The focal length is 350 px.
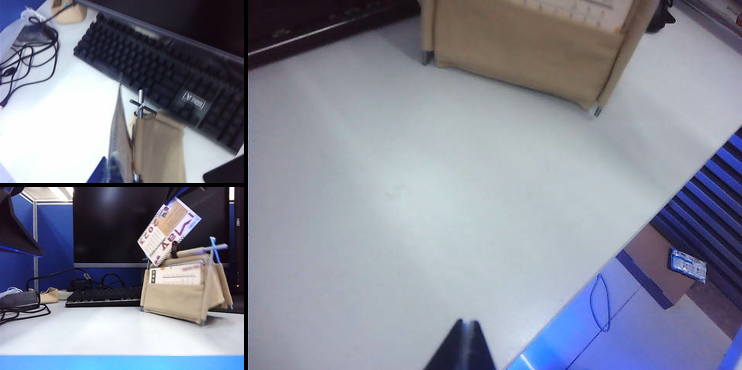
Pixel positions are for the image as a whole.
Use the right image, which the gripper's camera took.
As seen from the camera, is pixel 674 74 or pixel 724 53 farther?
pixel 724 53

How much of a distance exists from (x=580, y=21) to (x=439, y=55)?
0.137m

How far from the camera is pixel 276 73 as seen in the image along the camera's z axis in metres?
0.316

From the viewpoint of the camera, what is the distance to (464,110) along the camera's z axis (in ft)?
1.118

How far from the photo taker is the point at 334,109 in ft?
1.012

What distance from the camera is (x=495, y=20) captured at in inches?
12.38

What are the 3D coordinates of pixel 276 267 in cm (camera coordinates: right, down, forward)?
(-14.7, 5.3, 23.0)

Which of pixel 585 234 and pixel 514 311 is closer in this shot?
pixel 514 311

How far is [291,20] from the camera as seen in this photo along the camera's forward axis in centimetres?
31.7

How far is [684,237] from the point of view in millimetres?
1194

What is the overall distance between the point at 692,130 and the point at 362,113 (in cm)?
34.9

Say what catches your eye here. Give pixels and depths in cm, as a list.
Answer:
- counter [441,215]: 27.5 cm

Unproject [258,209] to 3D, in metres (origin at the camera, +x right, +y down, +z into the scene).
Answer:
(-0.171, 0.017, 0.247)

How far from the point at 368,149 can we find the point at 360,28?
0.505ft

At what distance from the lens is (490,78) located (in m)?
0.374

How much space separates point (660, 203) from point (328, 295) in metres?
0.285

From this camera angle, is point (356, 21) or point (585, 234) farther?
point (356, 21)

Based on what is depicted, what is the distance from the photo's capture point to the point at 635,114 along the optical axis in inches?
15.45
